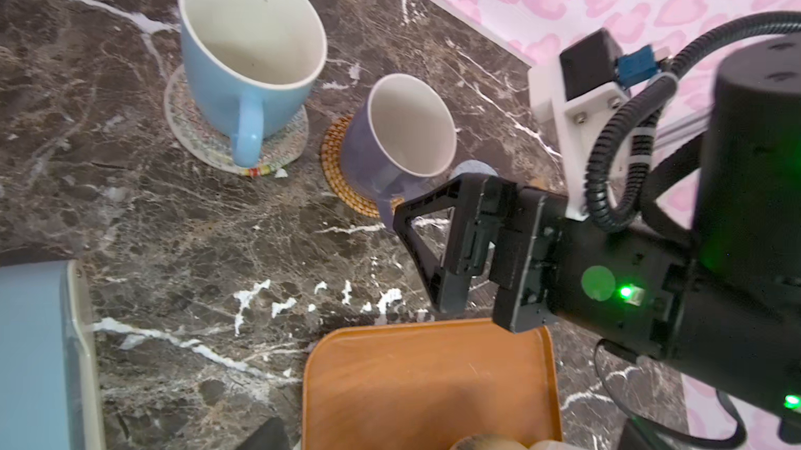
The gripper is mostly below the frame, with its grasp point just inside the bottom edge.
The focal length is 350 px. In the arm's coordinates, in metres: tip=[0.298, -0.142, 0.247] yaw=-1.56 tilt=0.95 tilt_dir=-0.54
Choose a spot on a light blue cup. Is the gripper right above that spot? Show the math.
Light blue cup: at (251, 32)
Where the gripper would land: (266, 385)
Error right in the picture ~ -0.054 m
Error up in the picture ~ 0.236 m
Picture right, in the arm's axes = (cos(yaw), sin(yaw)) = (cos(-1.56), sin(-1.56)) = (0.011, -1.000)
Picture up, in the arm's axes = (-sin(yaw), cos(yaw)) = (1.000, 0.011)
Move = error right * picture right + error up * picture up = -0.054 * (0.011, -1.000) + 0.236 * (1.000, 0.011) = (0.235, 0.057) m
Target = tip + move = (0.298, -0.142) + (0.235, 0.057) = (0.533, -0.085) m
Distance to move = sqrt(0.235**2 + 0.057**2) = 0.242 m
Lined up (within 0.02 m)? 0.242 >= 0.02, so no
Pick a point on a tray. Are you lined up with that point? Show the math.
Tray: at (406, 388)
Where the gripper would land: (266, 385)
Error right in the picture ~ 0.122 m
Error up in the picture ~ -0.009 m
Picture right, in the arm's axes = (cos(yaw), sin(yaw)) = (cos(-1.56), sin(-1.56)) = (0.011, -1.000)
Picture up, in the arm's axes = (-sin(yaw), cos(yaw)) = (1.000, 0.011)
Move = error right * picture right + error up * picture up = 0.122 * (0.011, -1.000) + (-0.009) * (1.000, 0.011) = (-0.008, -0.122) m
Target = tip + move = (0.298, -0.142) + (-0.008, -0.122) = (0.290, -0.264) m
Distance to move = sqrt((-0.008)**2 + (-0.122)**2) = 0.122 m
Lined up (within 0.02 m)? 0.122 >= 0.02, so no
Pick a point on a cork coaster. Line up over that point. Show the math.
Cork coaster: at (353, 199)
Where the gripper would land: (266, 385)
Error right in the picture ~ 0.055 m
Error up in the picture ~ 0.158 m
Picture right, in the arm's axes = (cos(yaw), sin(yaw)) = (cos(-1.56), sin(-1.56)) = (0.011, -1.000)
Picture up, in the arm's axes = (-sin(yaw), cos(yaw)) = (1.000, 0.011)
Move = error right * picture right + error up * picture up = 0.055 * (0.011, -1.000) + 0.158 * (1.000, 0.011) = (0.159, -0.053) m
Target = tip + move = (0.298, -0.142) + (0.159, -0.053) = (0.457, -0.195) m
Distance to move = sqrt(0.159**2 + (-0.053)**2) = 0.168 m
Lined up already (within 0.02 m)? 0.168 >= 0.02, so no
